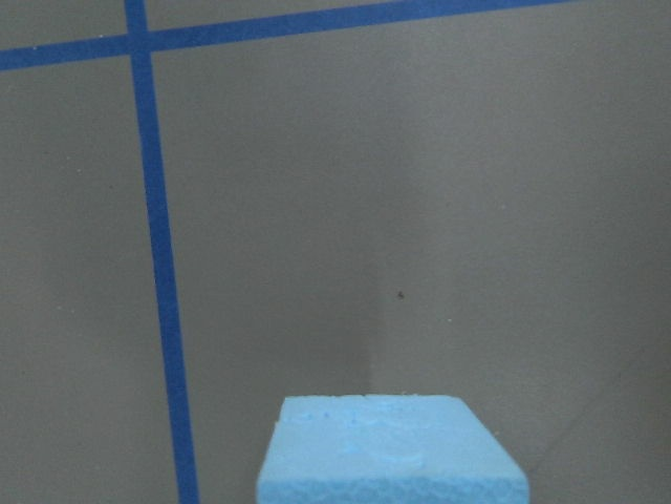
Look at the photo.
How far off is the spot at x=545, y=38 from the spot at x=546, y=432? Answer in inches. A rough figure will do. 7
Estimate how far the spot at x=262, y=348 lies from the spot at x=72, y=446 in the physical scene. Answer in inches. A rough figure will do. 4
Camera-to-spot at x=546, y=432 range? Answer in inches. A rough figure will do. 9
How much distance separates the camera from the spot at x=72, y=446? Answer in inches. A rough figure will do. 9
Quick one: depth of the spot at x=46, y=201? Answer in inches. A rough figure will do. 9
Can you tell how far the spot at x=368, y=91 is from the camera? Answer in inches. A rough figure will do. 9
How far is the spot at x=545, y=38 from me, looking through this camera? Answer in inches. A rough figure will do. 9
